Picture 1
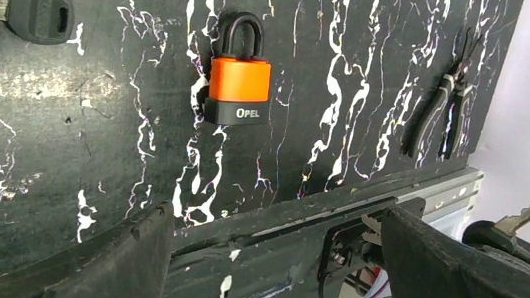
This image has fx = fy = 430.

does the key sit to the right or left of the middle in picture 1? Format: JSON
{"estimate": "left"}
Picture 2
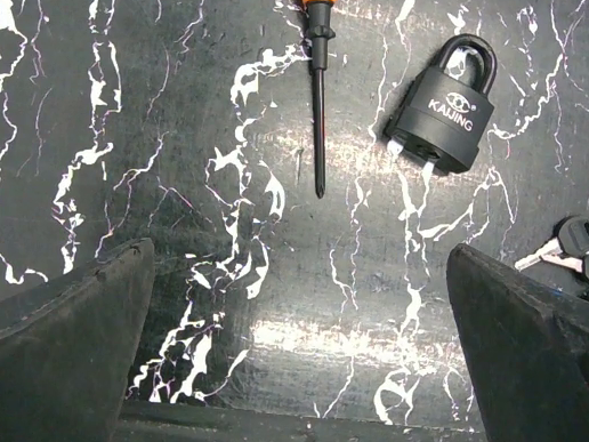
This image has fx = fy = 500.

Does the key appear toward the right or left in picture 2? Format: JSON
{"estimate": "right"}
